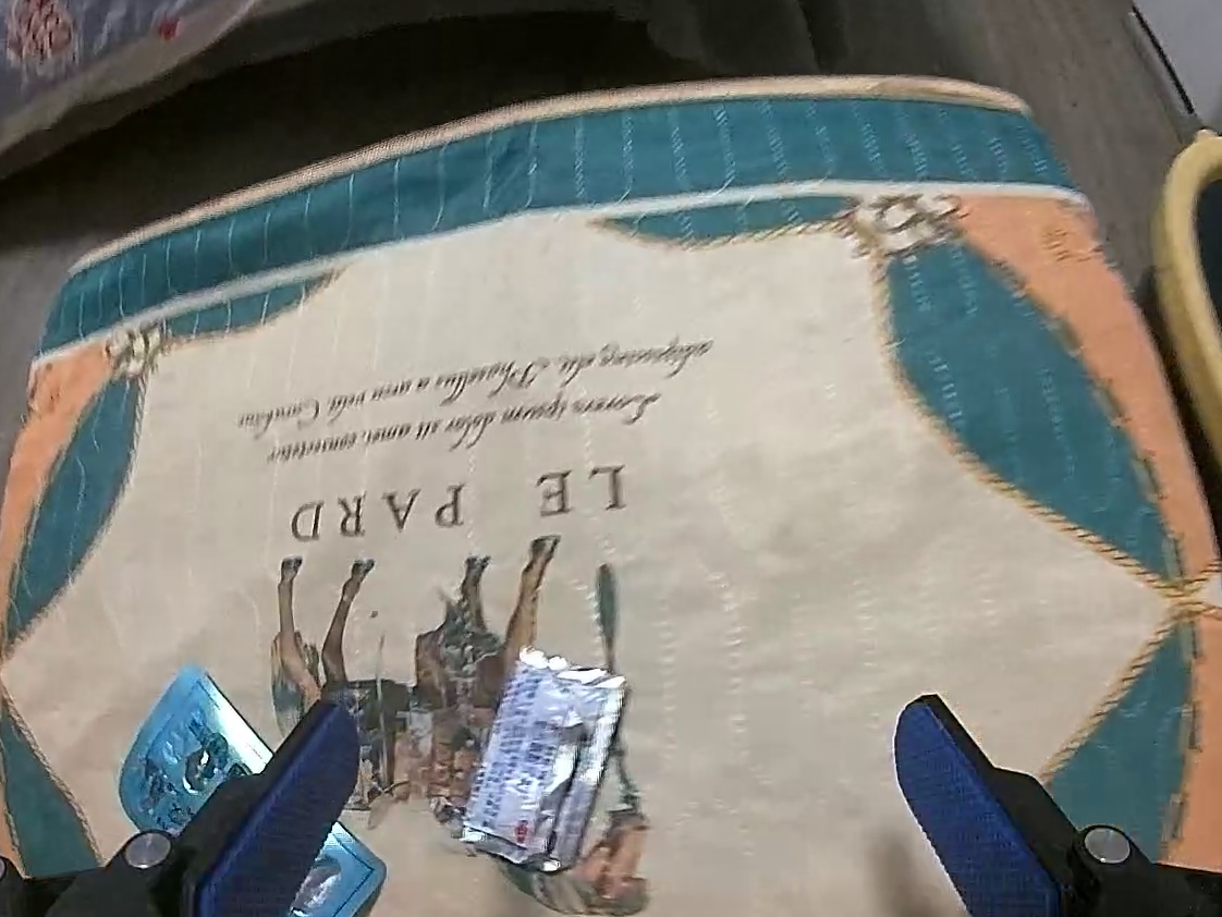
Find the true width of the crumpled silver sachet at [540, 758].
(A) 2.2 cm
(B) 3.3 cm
(B)
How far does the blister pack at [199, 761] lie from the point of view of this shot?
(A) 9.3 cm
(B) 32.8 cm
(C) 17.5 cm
(C)
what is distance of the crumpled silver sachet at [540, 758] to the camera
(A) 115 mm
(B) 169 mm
(B)
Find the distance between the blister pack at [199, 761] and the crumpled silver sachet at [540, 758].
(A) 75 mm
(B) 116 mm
(B)
